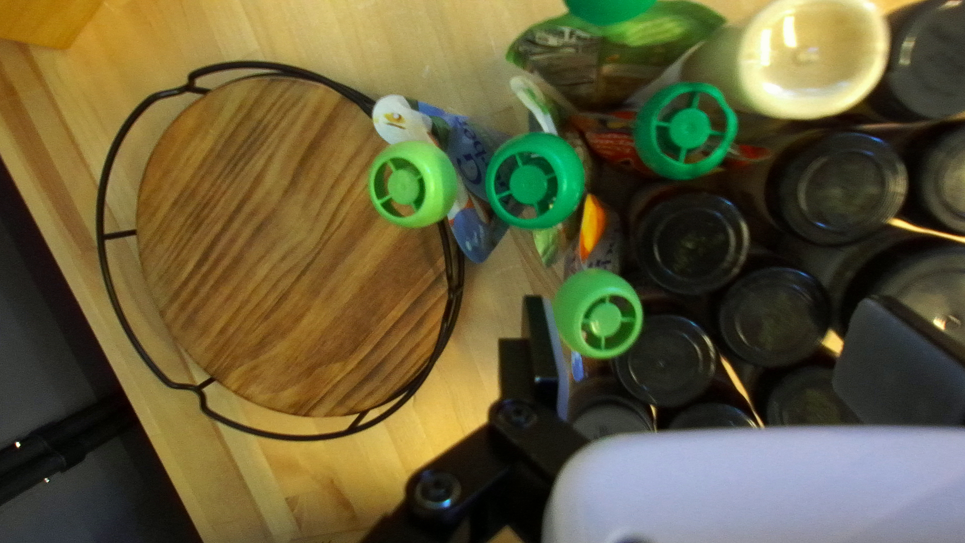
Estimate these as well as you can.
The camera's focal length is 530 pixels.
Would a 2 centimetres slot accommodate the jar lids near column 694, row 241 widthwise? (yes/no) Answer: no
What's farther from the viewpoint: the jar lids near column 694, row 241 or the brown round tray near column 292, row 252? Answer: the brown round tray
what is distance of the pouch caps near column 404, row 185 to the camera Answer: 19.0 centimetres
